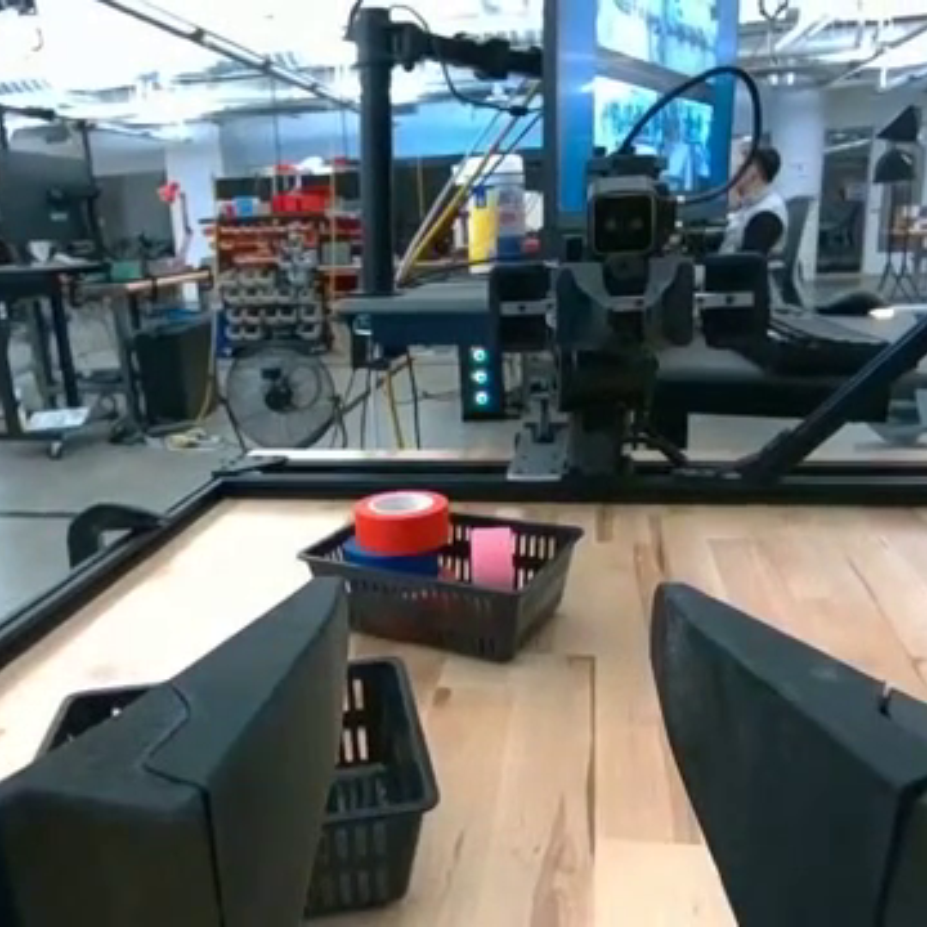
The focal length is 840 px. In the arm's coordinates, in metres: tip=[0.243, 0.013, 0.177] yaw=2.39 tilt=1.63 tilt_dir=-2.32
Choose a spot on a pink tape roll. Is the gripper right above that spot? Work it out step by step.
Pink tape roll: at (487, 539)
Where the gripper would land: below the picture
Error right in the picture ≈ 0.017 m
Error up in the picture ≈ 0.362 m
Picture right, in the arm's axes = (cos(yaw), sin(yaw)) = (cos(2.39), sin(2.39)) = (-0.731, 0.683)
Picture up, in the arm's axes = (-sin(yaw), cos(yaw)) = (-0.683, -0.731)
Move = error right · picture right + error up · picture up = 0.017 · (-0.731, 0.683) + 0.362 · (-0.683, -0.731) = (-0.260, -0.253) m
Target = tip + move = (0.243, 0.013) + (-0.260, -0.253) = (-0.017, -0.240) m
Distance to move = √((-0.260)² + (-0.253)²) = 0.363 m
Lined up (within 0.02 m)? 0.363 ≥ 0.02, so no
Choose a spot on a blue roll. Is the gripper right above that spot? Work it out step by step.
Blue roll: at (421, 565)
Where the gripper would land: below the picture
Error right in the picture ≈ -0.024 m
Error up in the picture ≈ 0.383 m
Picture right, in the arm's axes = (cos(yaw), sin(yaw)) = (cos(2.39), sin(2.39)) = (-0.731, 0.683)
Picture up, in the arm's axes = (-sin(yaw), cos(yaw)) = (-0.683, -0.731)
Move = error right · picture right + error up · picture up = -0.024 · (-0.731, 0.683) + 0.383 · (-0.683, -0.731) = (-0.244, -0.296) m
Target = tip + move = (0.243, 0.013) + (-0.244, -0.296) = (-0.001, -0.283) m
Distance to move = √((-0.244)² + (-0.296)²) = 0.384 m
Lined up (within 0.02 m)? 0.384 ≥ 0.02, so no
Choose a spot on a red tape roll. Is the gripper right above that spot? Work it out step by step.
Red tape roll: at (402, 518)
Where the gripper would land: below the picture
Error right in the picture ≈ -0.034 m
Error up in the picture ≈ 0.386 m
Picture right, in the arm's axes = (cos(yaw), sin(yaw)) = (cos(2.39), sin(2.39)) = (-0.731, 0.683)
Picture up, in the arm's axes = (-sin(yaw), cos(yaw)) = (-0.683, -0.731)
Move = error right · picture right + error up · picture up = -0.034 · (-0.731, 0.683) + 0.386 · (-0.683, -0.731) = (-0.239, -0.305) m
Target = tip + move = (0.243, 0.013) + (-0.239, -0.305) = (0.004, -0.292) m
Distance to move = √((-0.239)² + (-0.305)²) = 0.387 m
Lined up (within 0.02 m)? 0.387 ≥ 0.02, so no
